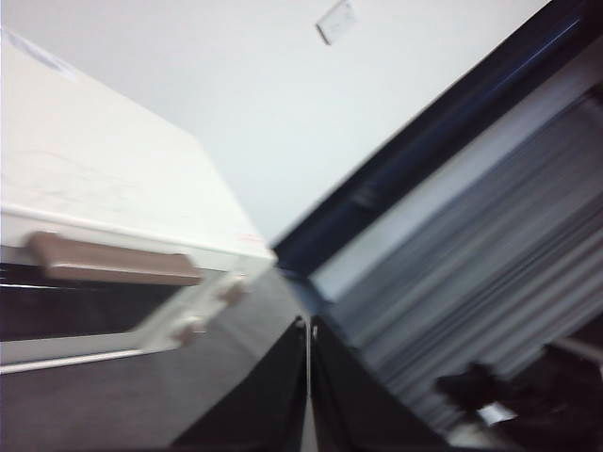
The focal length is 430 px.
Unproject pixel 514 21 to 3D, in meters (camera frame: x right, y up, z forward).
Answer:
(0.640, 0.638, 1.334)

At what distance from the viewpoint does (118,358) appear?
493mm

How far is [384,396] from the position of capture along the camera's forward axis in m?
0.078

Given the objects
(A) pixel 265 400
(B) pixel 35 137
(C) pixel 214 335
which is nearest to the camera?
(A) pixel 265 400

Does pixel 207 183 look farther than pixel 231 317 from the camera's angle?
No

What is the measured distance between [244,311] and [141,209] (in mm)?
535

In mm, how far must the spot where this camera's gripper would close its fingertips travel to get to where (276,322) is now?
808

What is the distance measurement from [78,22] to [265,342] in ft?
1.956

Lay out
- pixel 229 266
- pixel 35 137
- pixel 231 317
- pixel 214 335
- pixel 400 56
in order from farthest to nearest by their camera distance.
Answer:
pixel 400 56, pixel 231 317, pixel 214 335, pixel 229 266, pixel 35 137

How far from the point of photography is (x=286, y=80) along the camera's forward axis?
949 mm

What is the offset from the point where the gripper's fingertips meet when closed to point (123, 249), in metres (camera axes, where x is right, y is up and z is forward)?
(-0.128, 0.014, 0.172)

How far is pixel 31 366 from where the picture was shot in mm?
367

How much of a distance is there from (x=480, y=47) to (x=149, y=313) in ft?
4.331

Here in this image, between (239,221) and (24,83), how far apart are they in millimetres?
236

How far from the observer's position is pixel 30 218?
0.763 ft

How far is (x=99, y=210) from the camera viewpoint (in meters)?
0.279

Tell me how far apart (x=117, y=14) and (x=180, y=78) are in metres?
0.153

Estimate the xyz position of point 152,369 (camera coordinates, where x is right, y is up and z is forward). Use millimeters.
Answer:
(-190, -175, 523)

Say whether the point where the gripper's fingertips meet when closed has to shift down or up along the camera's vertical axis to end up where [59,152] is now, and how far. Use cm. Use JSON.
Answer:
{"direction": "up", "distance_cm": 7.9}

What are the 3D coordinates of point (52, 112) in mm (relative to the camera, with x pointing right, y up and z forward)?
(-188, 84, 315)

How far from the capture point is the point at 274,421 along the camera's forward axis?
0.072 metres

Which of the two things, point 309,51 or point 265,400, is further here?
point 309,51

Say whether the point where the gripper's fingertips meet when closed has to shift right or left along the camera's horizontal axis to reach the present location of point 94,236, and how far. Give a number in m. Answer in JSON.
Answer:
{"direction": "left", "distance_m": 0.137}

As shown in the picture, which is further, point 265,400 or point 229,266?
point 229,266

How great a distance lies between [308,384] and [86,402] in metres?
0.399

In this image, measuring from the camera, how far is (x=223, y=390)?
23.83 inches

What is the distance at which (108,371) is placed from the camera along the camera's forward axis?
46.9 centimetres
